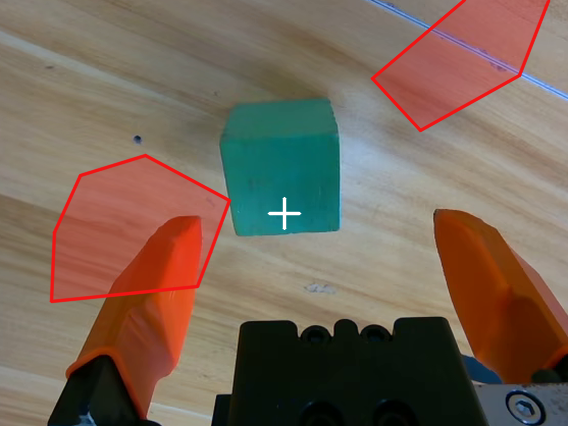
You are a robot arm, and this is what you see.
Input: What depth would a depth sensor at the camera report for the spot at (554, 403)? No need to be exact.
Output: 3 inches
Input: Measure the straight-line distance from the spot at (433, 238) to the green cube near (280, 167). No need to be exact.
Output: 4 inches
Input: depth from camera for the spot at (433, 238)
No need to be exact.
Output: 8 inches
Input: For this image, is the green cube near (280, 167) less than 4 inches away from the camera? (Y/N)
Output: N
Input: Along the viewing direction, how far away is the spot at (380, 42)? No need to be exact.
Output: 6 inches
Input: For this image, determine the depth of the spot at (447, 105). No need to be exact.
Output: 7 inches
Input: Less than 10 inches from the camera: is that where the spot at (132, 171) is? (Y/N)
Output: Y
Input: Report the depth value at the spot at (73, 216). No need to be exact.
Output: 8 inches
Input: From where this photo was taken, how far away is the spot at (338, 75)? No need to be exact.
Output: 6 inches
